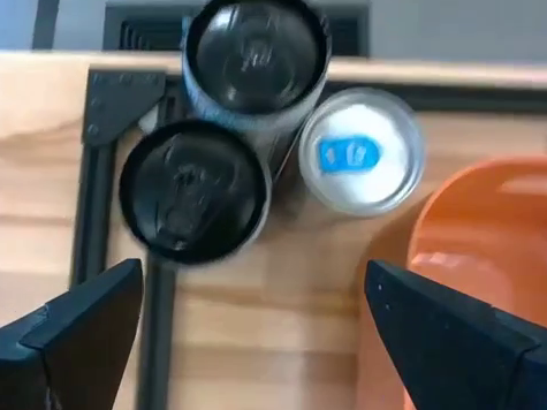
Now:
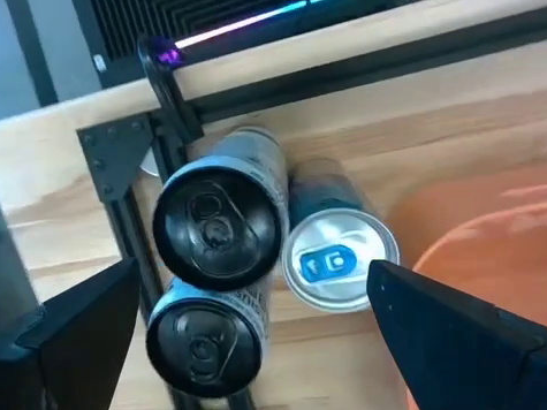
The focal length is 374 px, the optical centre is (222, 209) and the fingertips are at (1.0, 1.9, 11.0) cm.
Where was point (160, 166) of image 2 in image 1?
[159, 125]
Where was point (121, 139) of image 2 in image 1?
[131, 87]
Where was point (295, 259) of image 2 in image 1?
[312, 145]
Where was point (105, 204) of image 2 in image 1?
[84, 147]
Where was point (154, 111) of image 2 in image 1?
[174, 74]
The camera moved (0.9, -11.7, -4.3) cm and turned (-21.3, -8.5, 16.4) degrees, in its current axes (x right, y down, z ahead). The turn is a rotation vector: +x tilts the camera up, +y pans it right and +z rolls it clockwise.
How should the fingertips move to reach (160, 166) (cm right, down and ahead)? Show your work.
In image 1: (159, 125)
Lens distortion: small
Corrected for the turn = (159, 125) rotated by (21.3, 8.5, -16.4) degrees = (164, -19)
Parallax in y = -19 − 166 = -185 px
Pixels from centre = -19 − 209 = -228 px
Depth = (focal length × move down − pixels from centre × move ahead) ÷ parallax = (374 × (-11.7) − (-228) × (-4.3)) ÷ (-185) = (-4375.8 − 980.4) ÷ (-185) = -5356.2 ÷ (-185) = 29.0 cm
Right of the camera = (x − centre x) × depth ÷ focal length = (160 − 222) × 29.0 ÷ 374 = -4.8 cm
Down from the camera = (y − centre y) × depth ÷ focal length = (166 − 209) × 29.0 ÷ 374 = -3.3 cm
Offset = (right, down, depth) − fingertips = (-4.8, -3.3, 29.0) − (1.0, 1.9, 11.0) = (-5.8, -5.2, 18.0) cm
Is that point where the fingertips would close? no
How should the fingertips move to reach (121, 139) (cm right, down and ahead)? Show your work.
In image 1: (131, 87)
Lens distortion: small
Corrected for the turn = (131, 87) rotated by (21.3, 8.5, -16.4) degrees = (118, -56)
Parallax in y = -56 − 139 = -195 px
Pixels from centre = -56 − 209 = -265 px
Depth = (focal length × move down − pixels from centre × move ahead) ÷ parallax = (374 × (-11.7) − (-265) × (-4.3)) ÷ (-195) = (-4375.8 − 1139.5) ÷ (-195) = -5515.3 ÷ (-195) = 28.3 cm
Right of the camera = (x − centre x) × depth ÷ focal length = (121 − 222) × 28.3 ÷ 374 = -7.6 cm
Down from the camera = (y − centre y) × depth ÷ focal length = (139 − 209) × 28.3 ÷ 374 = -5.3 cm
Offset = (right, down, depth) − fingertips = (-7.6, -5.3, 28.3) − (1.0, 1.9, 11.0) = (-8.6, -7.2, 17.3) cm
Is that point where the fingertips would close? no
